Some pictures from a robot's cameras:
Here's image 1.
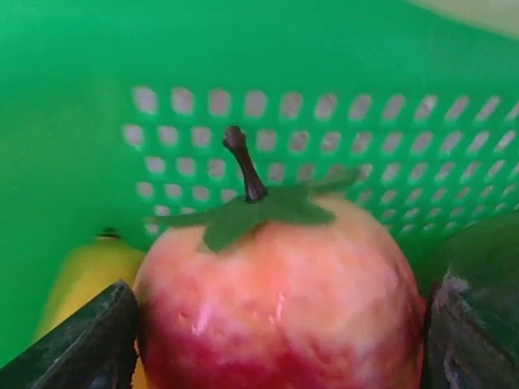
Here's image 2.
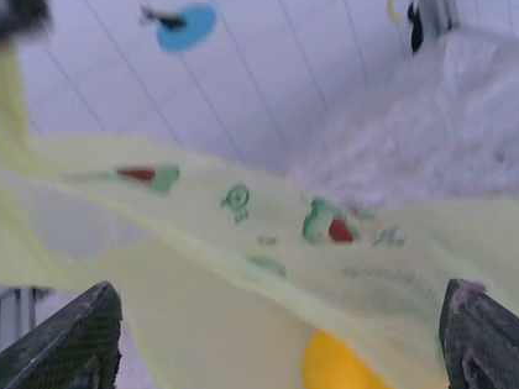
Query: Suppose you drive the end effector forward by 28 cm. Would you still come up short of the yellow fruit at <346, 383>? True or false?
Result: false
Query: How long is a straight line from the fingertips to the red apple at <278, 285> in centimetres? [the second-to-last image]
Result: ~1.6 cm
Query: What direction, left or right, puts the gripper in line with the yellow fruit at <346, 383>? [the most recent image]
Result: right
